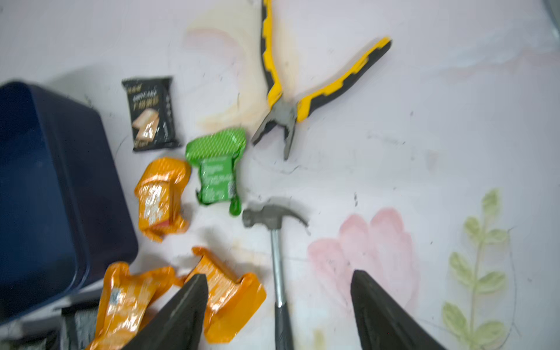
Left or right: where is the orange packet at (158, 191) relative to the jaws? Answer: Left
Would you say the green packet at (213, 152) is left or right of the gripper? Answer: Left
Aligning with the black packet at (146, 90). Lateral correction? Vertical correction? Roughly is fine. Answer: Left by 0.15 m / up by 0.07 m
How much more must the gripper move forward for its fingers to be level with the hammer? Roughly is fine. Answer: 0.09 m
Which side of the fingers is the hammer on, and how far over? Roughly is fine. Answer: Left by 0.01 m
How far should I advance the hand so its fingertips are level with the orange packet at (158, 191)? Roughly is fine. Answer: 0.11 m
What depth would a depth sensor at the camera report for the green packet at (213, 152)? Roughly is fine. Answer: 0.21 m
